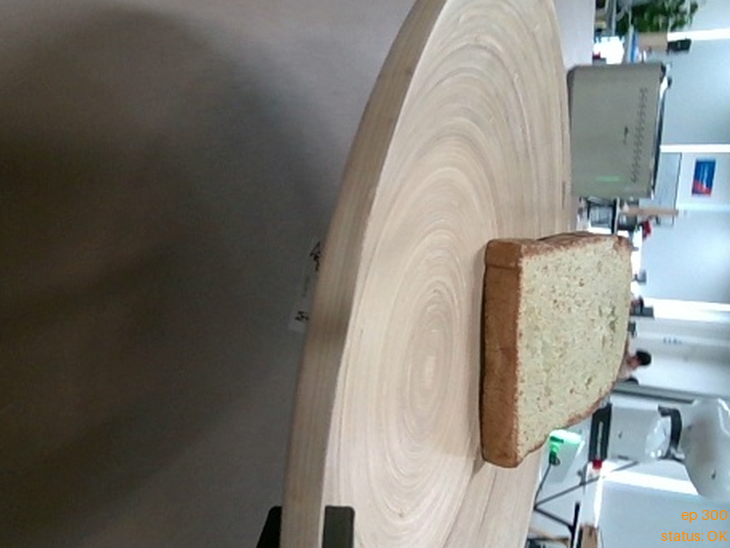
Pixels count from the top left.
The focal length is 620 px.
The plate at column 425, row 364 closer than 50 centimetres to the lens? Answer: yep
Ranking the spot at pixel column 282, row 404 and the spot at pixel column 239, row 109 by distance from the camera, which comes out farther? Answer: spot at pixel column 282, row 404
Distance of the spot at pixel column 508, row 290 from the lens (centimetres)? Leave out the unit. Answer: 29.5
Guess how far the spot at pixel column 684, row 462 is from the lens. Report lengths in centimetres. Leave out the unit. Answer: 120.6
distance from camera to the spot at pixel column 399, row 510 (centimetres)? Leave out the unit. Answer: 23.4
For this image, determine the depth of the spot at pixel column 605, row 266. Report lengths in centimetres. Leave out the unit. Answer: 35.3
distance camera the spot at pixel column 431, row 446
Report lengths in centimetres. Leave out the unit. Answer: 26.5
